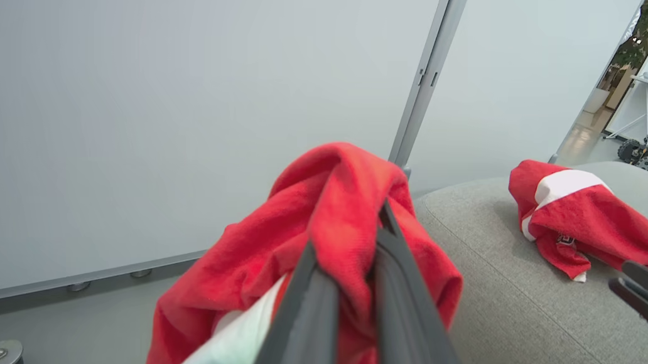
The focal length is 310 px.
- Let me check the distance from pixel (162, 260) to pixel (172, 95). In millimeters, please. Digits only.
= 341
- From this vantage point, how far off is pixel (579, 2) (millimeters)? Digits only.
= 803
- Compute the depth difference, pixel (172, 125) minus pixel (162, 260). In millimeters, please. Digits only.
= -133
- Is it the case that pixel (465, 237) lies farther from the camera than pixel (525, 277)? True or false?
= true
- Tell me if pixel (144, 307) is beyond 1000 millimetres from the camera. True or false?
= false
